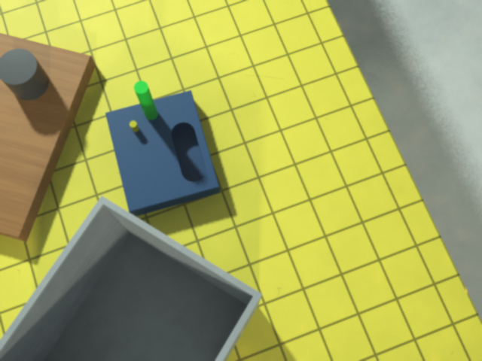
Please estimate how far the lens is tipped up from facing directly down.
~17 degrees

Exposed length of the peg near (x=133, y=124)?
~9 mm

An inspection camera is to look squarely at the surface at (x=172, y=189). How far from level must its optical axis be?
~90 degrees

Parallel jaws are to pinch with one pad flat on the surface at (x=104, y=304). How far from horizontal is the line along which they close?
~90 degrees

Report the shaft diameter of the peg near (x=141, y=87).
~9 mm

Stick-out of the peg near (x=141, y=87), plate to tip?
~42 mm

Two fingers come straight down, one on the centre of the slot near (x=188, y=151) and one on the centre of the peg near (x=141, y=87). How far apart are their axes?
~38 mm

